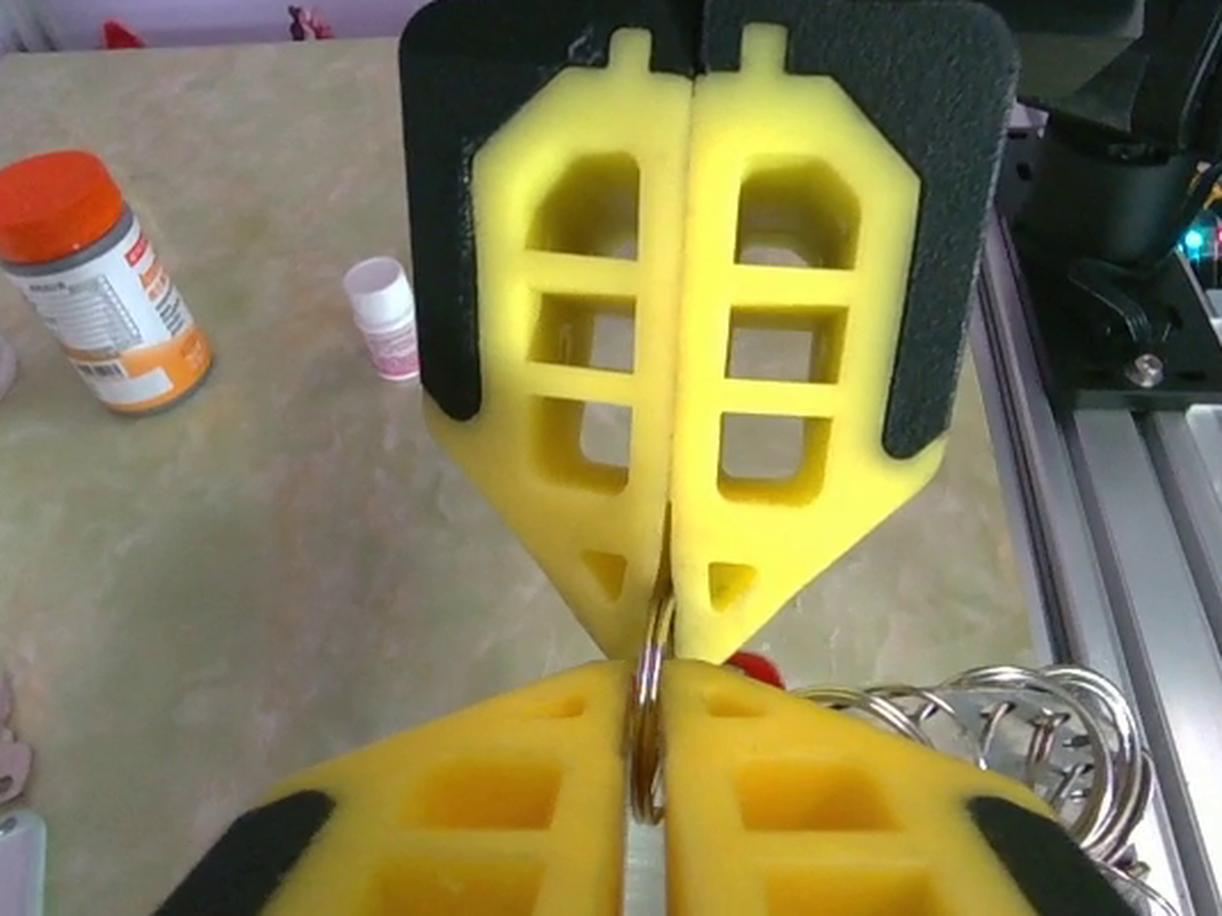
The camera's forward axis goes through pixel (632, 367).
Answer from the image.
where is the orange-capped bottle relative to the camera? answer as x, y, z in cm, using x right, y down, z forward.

(-21.3, -3.6, 35.5)

